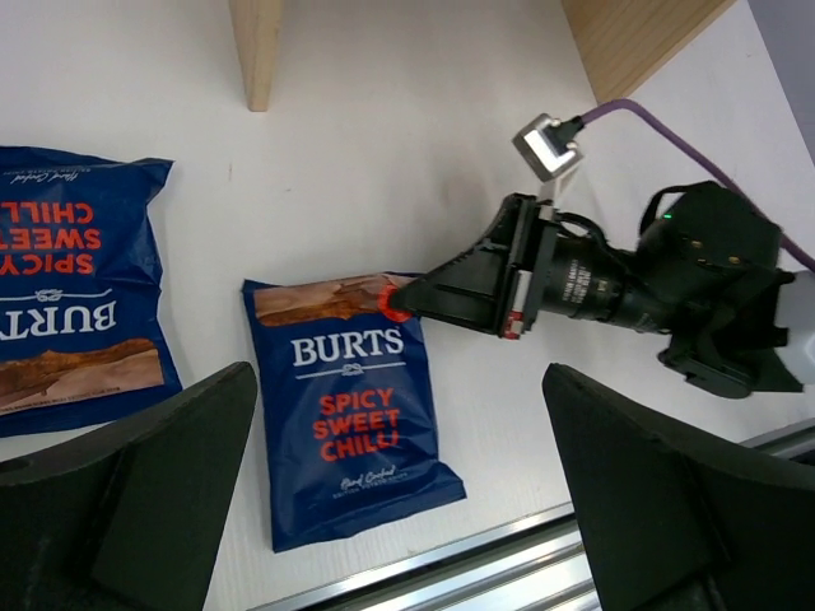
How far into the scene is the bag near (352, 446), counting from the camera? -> 34cm.
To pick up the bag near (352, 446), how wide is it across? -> 12cm.
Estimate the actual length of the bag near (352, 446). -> 18cm.
